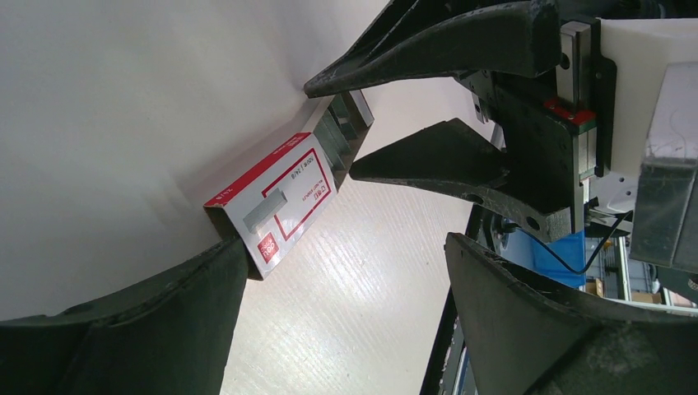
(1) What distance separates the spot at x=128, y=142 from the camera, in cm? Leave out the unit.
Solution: 12.0
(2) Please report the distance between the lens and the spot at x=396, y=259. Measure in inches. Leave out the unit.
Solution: 11.2
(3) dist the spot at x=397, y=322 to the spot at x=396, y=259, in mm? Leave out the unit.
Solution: 50
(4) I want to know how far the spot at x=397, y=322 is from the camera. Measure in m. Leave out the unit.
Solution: 0.284
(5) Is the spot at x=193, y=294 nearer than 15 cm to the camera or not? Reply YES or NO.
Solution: YES.
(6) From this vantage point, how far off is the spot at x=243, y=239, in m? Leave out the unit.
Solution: 0.144
